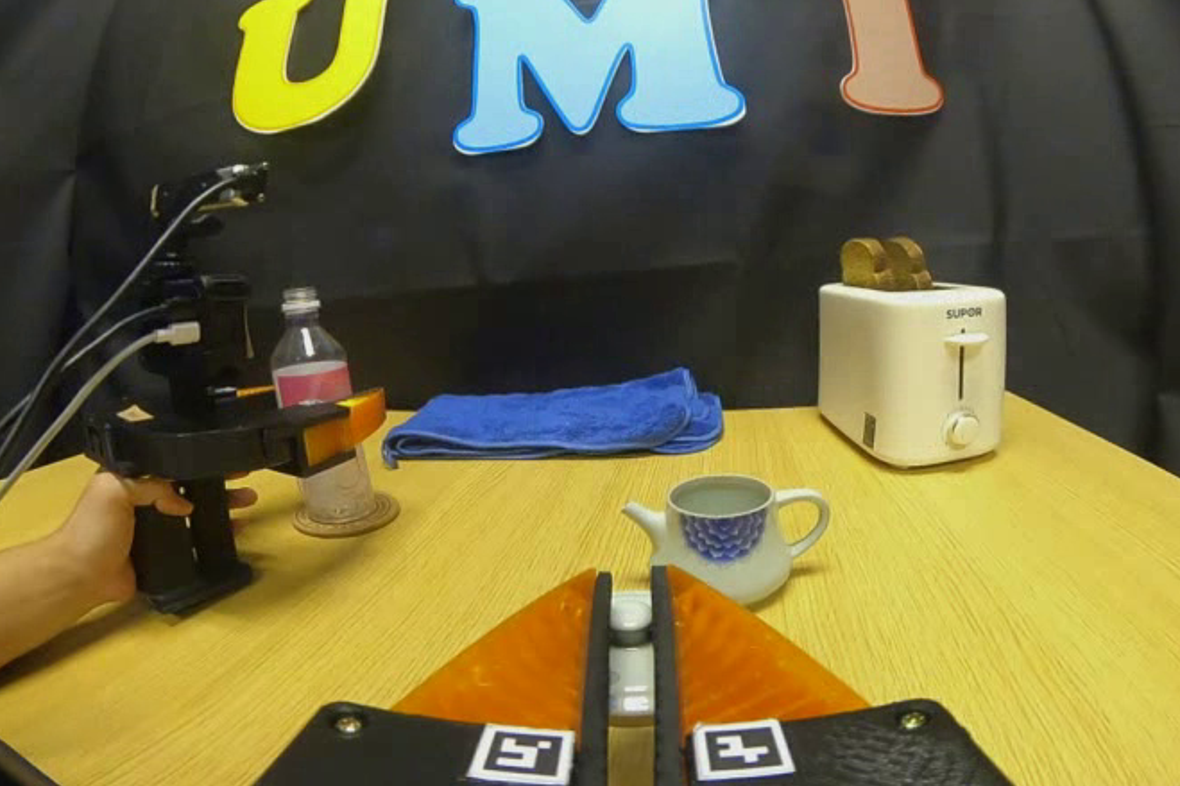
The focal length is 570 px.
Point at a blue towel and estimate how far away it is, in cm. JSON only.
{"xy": [649, 414], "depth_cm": 58.2}
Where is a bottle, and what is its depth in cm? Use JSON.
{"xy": [307, 355], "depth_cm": 36.4}
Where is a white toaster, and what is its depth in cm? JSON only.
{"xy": [912, 342], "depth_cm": 41.9}
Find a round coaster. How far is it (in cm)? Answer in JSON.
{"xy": [378, 516], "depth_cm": 40.1}
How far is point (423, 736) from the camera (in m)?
0.061
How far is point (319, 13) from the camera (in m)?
0.637
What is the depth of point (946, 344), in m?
0.410
